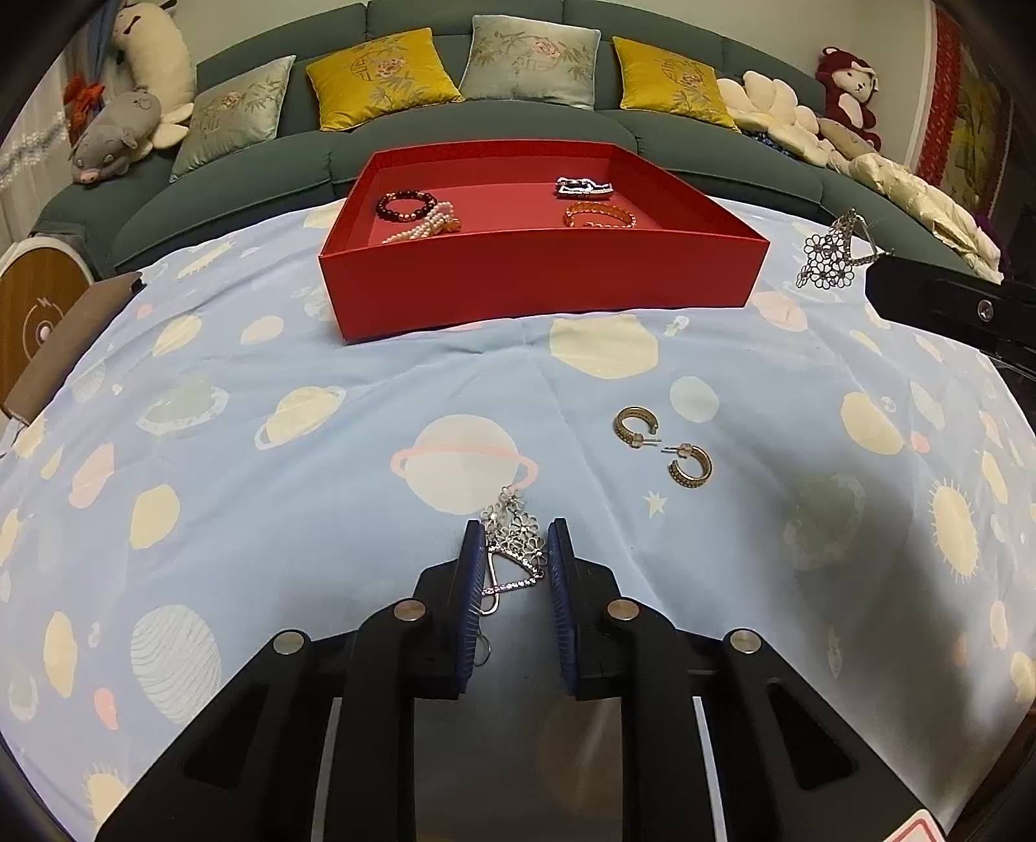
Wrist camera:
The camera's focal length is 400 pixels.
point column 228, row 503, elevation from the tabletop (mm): 0
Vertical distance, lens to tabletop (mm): 121
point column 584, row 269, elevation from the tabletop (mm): 27
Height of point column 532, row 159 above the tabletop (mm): 25
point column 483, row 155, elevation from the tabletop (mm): 31
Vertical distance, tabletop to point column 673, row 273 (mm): 25
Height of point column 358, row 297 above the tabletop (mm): 26
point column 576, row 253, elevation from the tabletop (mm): 37
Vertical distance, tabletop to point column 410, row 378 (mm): 0
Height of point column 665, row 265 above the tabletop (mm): 29
